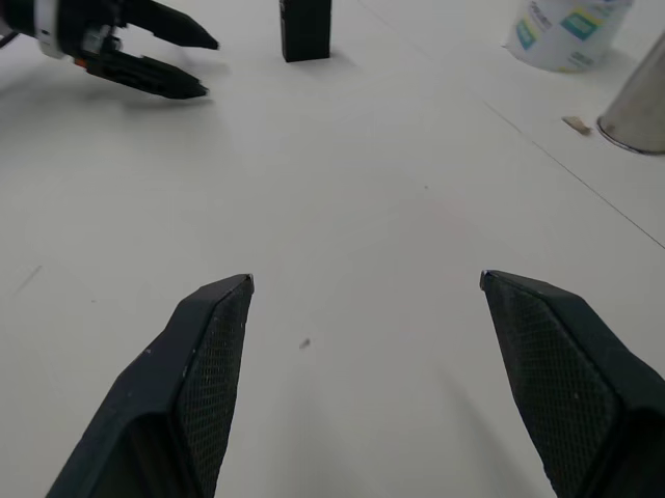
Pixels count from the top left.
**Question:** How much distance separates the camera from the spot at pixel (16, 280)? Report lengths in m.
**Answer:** 0.217 m

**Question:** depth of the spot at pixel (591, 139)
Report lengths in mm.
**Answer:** 324 mm

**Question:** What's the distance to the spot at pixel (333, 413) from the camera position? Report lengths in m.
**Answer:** 0.171 m

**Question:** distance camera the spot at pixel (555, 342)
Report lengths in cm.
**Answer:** 7.1 cm

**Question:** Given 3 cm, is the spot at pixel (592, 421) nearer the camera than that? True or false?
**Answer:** false

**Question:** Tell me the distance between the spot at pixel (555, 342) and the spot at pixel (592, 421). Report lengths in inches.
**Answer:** 0.5 in

